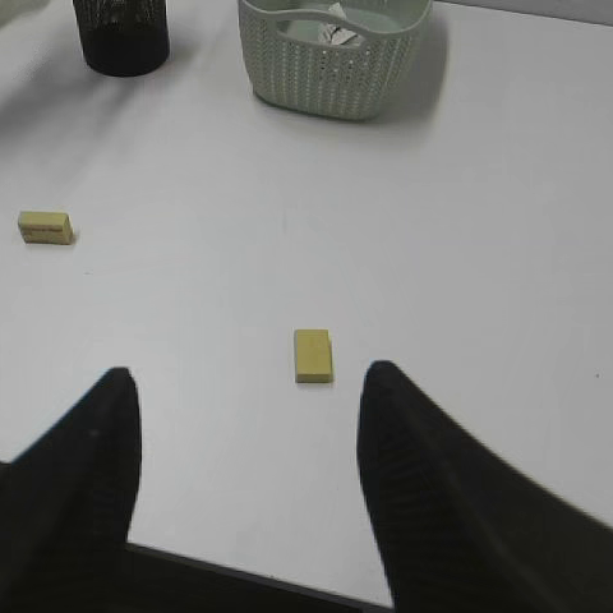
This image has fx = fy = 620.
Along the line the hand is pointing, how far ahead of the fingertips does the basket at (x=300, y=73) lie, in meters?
0.414 meters or so.
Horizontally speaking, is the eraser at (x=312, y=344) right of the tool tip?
Yes.
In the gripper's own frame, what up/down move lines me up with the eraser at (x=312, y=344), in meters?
Move 0.116 meters down.
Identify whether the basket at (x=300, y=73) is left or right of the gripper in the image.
Right, as far as I can tell.
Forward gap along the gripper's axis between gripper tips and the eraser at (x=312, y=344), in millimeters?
Around 227 millimeters forward.
